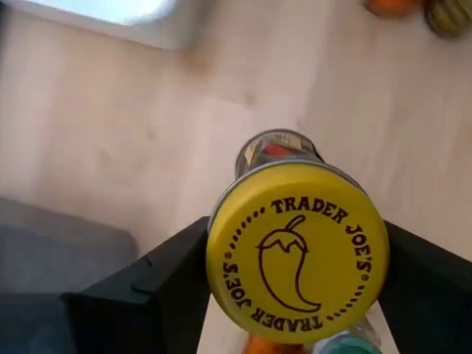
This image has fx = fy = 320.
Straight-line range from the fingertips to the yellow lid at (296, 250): 3.2 cm.
